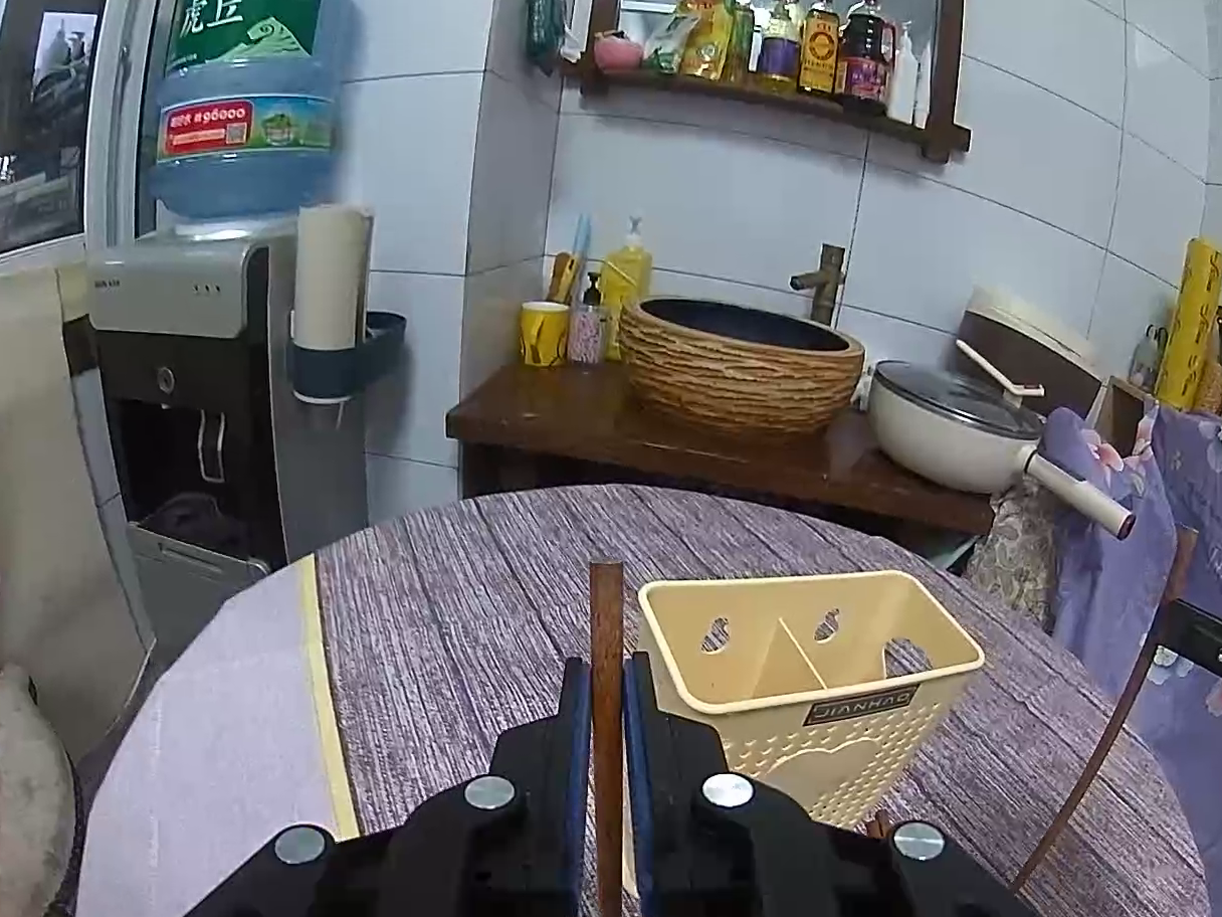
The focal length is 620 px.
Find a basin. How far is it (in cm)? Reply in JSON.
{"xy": [741, 361], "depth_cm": 75.5}
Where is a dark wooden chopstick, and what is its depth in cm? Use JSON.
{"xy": [605, 645], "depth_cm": 11.5}
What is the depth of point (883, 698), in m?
0.209
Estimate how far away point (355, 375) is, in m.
0.680
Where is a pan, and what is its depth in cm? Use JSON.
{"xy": [957, 426], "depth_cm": 70.8}
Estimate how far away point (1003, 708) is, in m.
0.404
